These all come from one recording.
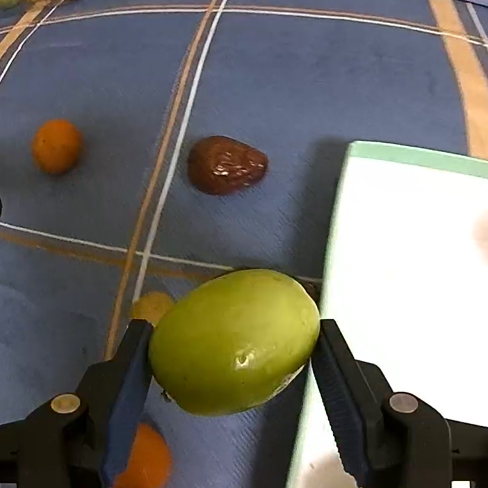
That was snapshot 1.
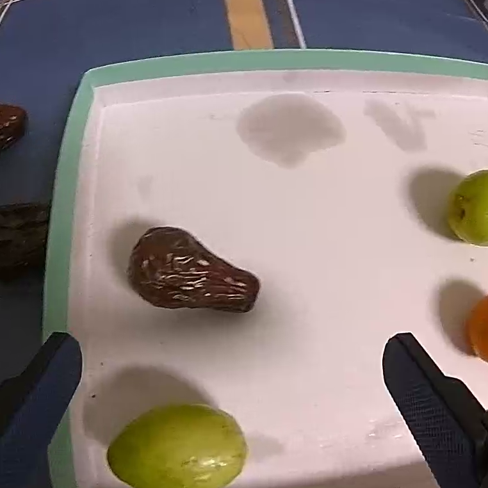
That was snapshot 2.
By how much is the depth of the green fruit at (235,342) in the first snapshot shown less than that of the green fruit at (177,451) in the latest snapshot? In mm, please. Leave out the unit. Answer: 26
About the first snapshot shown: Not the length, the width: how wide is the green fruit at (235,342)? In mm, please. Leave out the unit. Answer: 47
